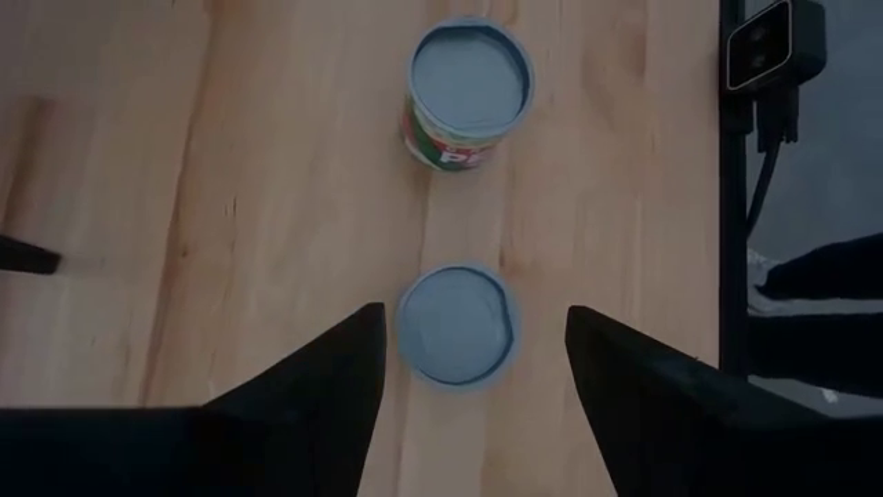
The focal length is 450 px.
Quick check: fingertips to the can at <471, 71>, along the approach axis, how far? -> 5.8 in
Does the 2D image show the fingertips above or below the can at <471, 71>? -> below
